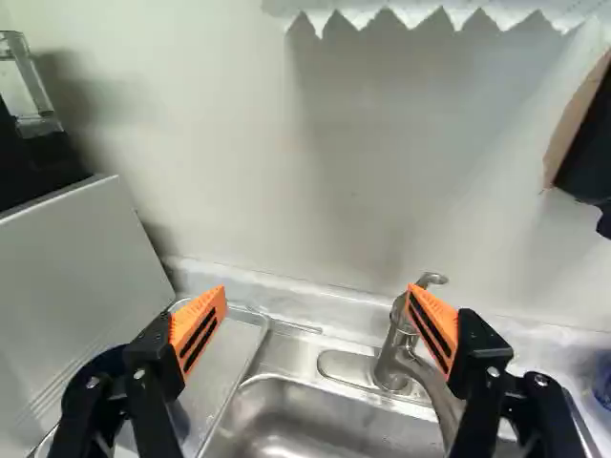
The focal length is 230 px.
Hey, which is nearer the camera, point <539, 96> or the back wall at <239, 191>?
point <539, 96>

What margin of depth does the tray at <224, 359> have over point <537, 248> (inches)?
about 4.3 inches

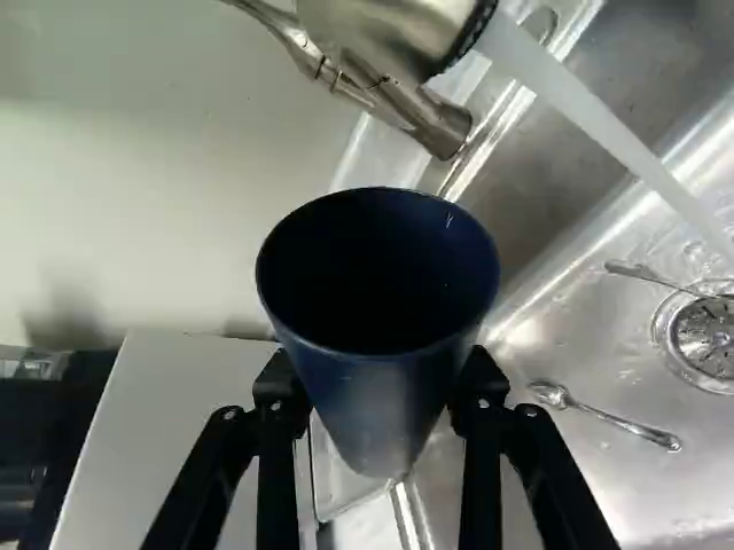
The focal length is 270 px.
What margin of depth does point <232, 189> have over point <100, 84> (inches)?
about 4.5 inches

